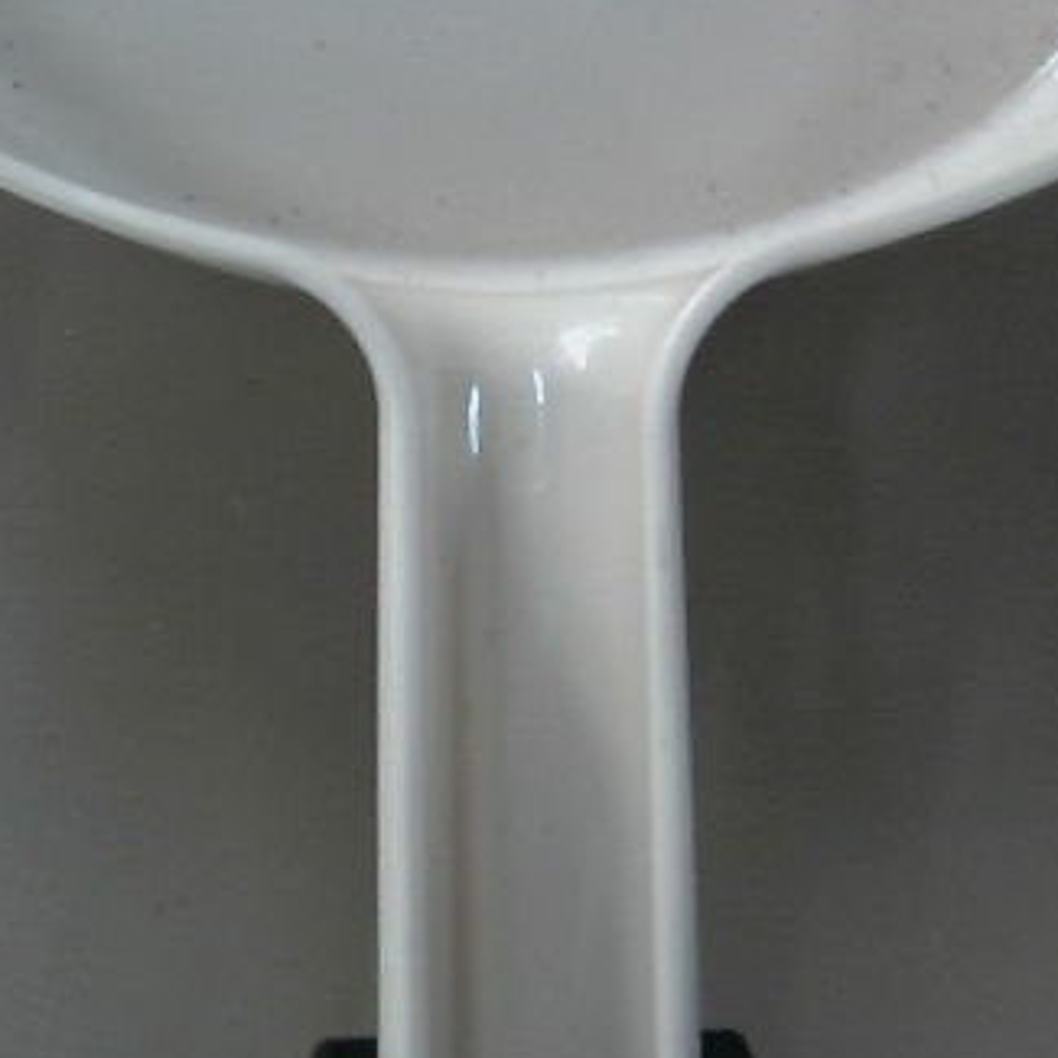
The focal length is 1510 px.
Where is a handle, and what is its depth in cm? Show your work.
Pixel: (538, 857)
Edges: (382, 828), (688, 824)
Size in pixels = √((688 − 382)² + (828 − 824)²) = 306 px
Real size ≈ 2.8 cm
Distance from the camera = focal length × real size / size in pixels = 1510 × 2.8 / 306 = 13.8 cm
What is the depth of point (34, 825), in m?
0.24
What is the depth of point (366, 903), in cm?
23.8
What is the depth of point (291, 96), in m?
0.21
